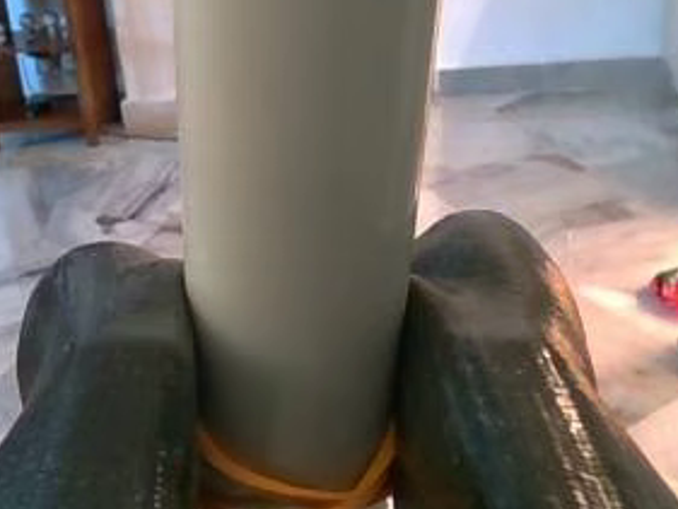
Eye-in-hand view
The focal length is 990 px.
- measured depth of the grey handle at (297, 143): 8 cm
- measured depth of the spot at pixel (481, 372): 8 cm
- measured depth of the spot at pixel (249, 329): 8 cm
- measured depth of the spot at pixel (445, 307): 9 cm
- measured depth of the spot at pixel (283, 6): 7 cm
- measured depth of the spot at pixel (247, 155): 8 cm
